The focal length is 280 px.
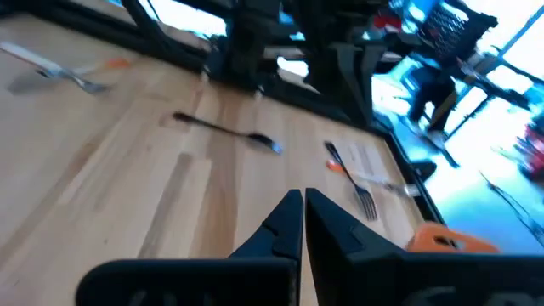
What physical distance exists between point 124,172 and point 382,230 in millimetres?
355

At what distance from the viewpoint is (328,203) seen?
0.089 metres

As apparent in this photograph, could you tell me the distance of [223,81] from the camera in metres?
0.543

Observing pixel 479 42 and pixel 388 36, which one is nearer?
pixel 388 36

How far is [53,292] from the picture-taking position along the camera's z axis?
0.697 feet

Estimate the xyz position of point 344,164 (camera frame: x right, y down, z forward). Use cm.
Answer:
(12.2, 2.0, 49.9)

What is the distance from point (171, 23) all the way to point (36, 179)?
0.504 meters

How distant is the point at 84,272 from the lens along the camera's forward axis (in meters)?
0.230

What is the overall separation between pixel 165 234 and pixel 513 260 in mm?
293

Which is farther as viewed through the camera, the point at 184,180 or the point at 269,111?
the point at 269,111

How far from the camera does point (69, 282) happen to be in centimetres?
22.0

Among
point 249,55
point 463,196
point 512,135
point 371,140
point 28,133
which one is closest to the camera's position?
point 28,133

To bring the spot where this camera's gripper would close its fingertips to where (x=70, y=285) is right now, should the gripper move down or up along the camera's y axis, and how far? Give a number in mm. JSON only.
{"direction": "down", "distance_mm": 88}

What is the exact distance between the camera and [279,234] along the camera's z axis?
6.8 centimetres

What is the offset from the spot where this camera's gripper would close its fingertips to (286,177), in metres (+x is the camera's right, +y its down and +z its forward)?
(0.003, 0.017, 0.305)

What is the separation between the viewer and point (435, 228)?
329 mm

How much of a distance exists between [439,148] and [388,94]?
830 millimetres

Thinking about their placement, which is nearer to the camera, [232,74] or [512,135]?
[232,74]

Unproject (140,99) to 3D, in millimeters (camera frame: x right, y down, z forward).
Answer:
(-206, -81, 415)

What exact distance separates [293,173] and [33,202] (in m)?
0.306

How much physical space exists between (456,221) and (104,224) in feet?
8.139

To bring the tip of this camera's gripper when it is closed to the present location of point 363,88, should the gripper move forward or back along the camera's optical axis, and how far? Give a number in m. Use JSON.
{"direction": "forward", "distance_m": 0.159}

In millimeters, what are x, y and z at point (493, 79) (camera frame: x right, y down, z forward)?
(2021, -689, 2556)

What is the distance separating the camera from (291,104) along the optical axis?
584 millimetres

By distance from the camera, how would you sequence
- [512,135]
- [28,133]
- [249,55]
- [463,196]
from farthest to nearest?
[512,135] → [463,196] → [249,55] → [28,133]

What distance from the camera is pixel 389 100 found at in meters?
3.309

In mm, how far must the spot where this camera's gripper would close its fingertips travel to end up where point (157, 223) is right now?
228
